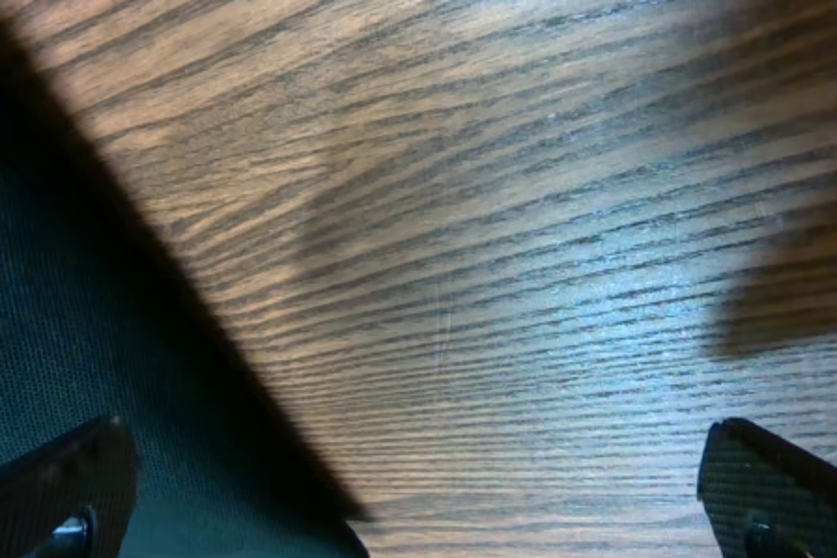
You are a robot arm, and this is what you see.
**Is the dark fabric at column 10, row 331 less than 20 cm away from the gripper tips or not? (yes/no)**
yes

